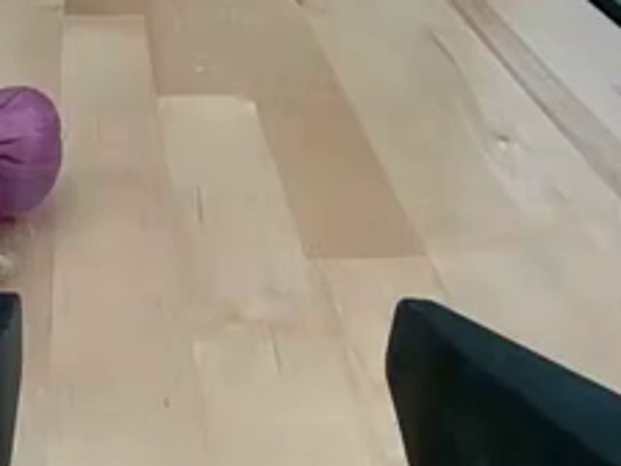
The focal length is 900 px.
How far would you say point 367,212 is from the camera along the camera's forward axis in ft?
1.237

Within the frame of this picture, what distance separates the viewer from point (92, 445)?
0.261 metres

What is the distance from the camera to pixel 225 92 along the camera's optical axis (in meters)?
0.448

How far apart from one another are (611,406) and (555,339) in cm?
25.1

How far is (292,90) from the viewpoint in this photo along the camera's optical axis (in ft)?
1.504

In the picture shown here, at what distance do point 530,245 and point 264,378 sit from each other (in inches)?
5.26

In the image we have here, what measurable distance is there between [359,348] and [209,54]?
0.754 feet

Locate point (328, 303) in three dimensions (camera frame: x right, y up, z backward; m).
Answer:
(0.005, -0.025, -0.328)

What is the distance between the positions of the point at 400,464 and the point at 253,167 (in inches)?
6.41

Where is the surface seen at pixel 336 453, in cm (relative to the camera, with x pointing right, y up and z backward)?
(0.6, -6.4, -27.3)

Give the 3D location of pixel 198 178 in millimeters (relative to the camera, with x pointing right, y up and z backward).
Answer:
(-49, 23, -382)

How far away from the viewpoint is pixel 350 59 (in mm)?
493

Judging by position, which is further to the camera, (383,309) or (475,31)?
(475,31)

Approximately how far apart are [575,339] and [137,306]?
0.149m

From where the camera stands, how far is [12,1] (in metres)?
0.516

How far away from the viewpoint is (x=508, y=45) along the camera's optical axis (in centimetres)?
52.9

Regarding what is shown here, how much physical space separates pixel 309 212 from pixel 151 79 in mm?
133

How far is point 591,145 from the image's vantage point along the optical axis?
444 mm

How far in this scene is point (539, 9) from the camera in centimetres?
57.8
